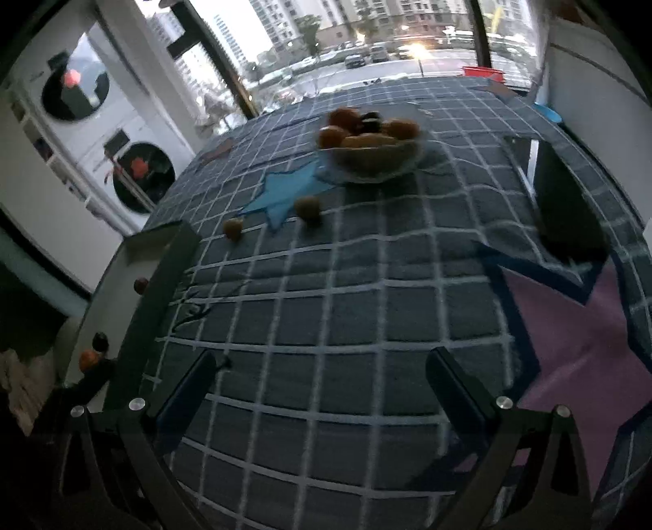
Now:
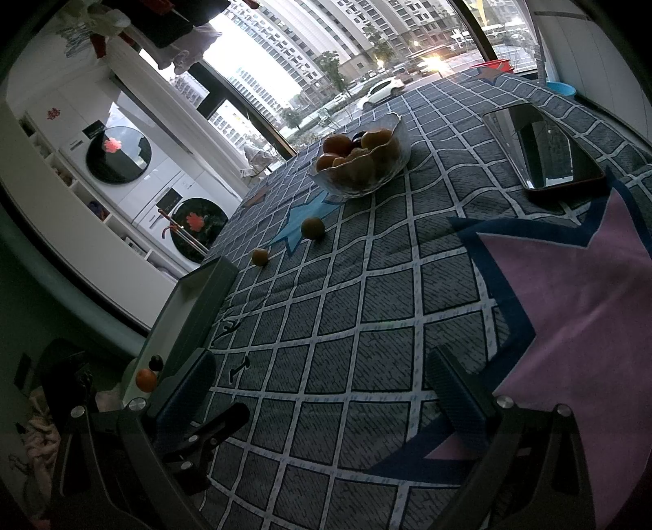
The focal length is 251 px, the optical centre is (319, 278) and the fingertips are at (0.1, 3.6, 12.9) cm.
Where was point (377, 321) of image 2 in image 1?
[401, 340]
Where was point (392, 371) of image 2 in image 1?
[419, 394]
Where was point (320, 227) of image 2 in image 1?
[316, 209]
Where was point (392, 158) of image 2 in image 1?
[412, 155]
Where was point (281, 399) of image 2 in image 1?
[286, 416]
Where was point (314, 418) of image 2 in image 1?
[334, 439]
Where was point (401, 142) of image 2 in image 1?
[425, 140]
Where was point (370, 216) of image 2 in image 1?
[378, 211]
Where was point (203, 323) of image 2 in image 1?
[159, 301]
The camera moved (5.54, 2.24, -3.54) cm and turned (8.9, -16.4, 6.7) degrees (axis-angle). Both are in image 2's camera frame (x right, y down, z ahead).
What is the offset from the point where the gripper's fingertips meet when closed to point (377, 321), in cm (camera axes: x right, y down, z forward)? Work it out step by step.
In image 1: (401, 340)
Lens distortion: small
Corrected for the turn = (401, 340) rotated by (-8.9, 16.4, -6.7) degrees = (511, 380)
Parallax in x = 511 - 377 = 134 px
Pixels from centre = 511 - 319 = 192 px
Depth = (focal length * move right - pixels from centre * move ahead) / parallax = (251 * 5.54 - 192 * (-3.54)) / 134 = (1390.54 - (-679.68)) / 134 = 2070.22 / 134 = 15.4 cm
Right of the camera = (x - centre x) * depth / focal length = (377 - 319) * 15.4 / 251 = 3.6 cm
Down from the camera = (y - centre y) * depth / focal length = (321 - 278) * 15.4 / 251 = 2.6 cm
Offset = (right, down, depth) - fingertips = (3.6, 2.6, 15.4) - (0.1, 3.6, 12.9) = (3.5, -1.0, 2.5) cm
Between the fingers? no
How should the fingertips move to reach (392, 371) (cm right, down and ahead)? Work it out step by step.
In image 1: (419, 394)
Lens distortion: too large to triangulate
Depth by eye ~ 12.4 cm
Right of the camera ~ 3.9 cm
Down from the camera ~ 4.9 cm
Offset = (right, down, depth) - fingertips = (3.9, 4.9, 12.4) - (0.1, 3.6, 12.9) = (3.8, 1.3, -0.5) cm
Between the fingers? maybe
